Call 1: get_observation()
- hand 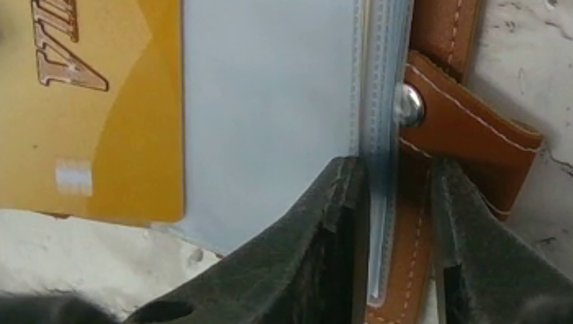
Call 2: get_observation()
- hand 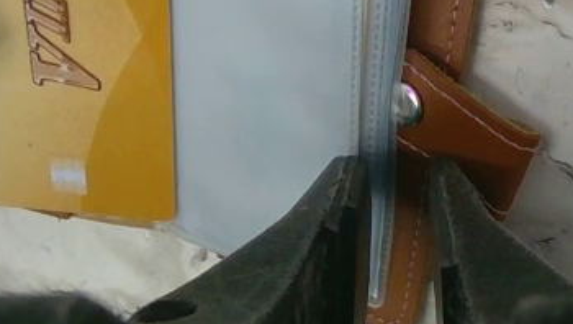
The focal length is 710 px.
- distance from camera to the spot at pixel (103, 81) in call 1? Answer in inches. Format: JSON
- {"estimate_in": 7}
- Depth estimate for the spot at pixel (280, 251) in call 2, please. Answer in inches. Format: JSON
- {"estimate_in": 4}
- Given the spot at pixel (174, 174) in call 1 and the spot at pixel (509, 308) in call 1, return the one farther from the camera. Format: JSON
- {"estimate": "spot at pixel (174, 174) in call 1"}
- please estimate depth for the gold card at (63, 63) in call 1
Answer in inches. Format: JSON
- {"estimate_in": 7}
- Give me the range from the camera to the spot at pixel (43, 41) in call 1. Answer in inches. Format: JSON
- {"estimate_in": 7}
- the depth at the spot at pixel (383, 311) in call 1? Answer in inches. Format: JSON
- {"estimate_in": 7}
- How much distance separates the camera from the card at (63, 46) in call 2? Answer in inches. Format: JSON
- {"estimate_in": 7}
